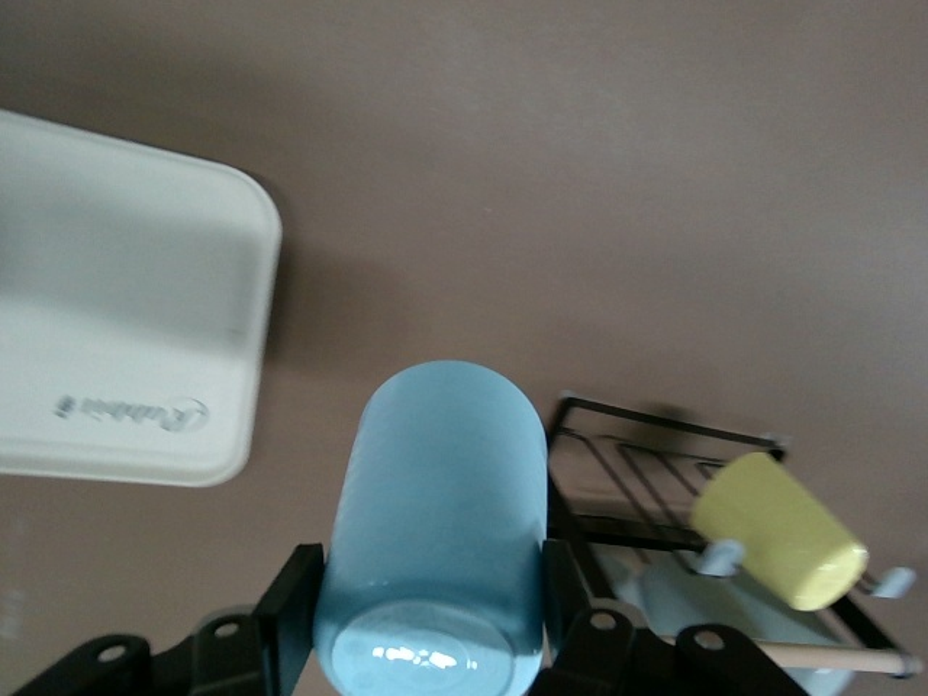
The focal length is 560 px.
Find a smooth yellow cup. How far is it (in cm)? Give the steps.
Pixel: (804, 554)
Edges: (750, 572), (811, 496)
Apparent size = √((811 - 750)² + (572 - 496)²) = 97 px
True size ≈ 6.5 cm
Distance = focal length · true size / apparent size = 560 · 6.5 / 97 = 37.5 cm
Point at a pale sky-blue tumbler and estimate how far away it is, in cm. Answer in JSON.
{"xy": [429, 608], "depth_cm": 11.9}
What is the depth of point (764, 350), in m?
0.456
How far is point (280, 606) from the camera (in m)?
0.123
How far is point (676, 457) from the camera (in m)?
0.487
